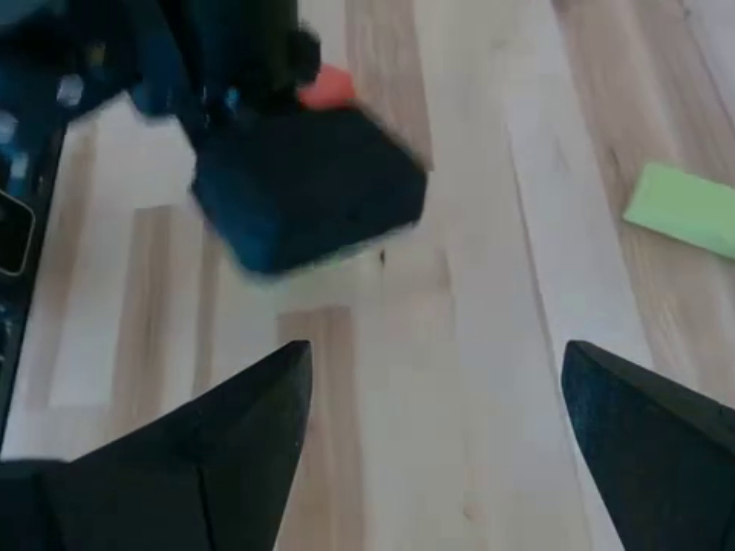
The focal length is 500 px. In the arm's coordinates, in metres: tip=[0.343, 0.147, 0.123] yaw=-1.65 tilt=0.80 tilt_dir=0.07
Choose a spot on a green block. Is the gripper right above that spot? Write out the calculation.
Green block: pixel (709, 215)
Where the gripper would land: (461, 438)
Error right in the picture ~ 0.125 m
Error up in the picture ~ 0.099 m
Picture right, in the arm's axes = (cos(yaw), sin(yaw)) = (cos(-1.65), sin(-1.65)) = (-0.079, -0.997)
Picture up, in the arm's axes = (-sin(yaw), cos(yaw)) = (0.997, -0.079)
Move = error right * picture right + error up * picture up = 0.125 * (-0.079, -0.997) + 0.099 * (0.997, -0.079) = (0.089, -0.132) m
New position = tip + move = (0.343, 0.147) + (0.089, -0.132) = (0.432, 0.015) m
Length of the move = sqrt(0.089**2 + (-0.132)**2) = 0.159 m
Lined up (within 0.02 m)? 0.159 >= 0.02, so no
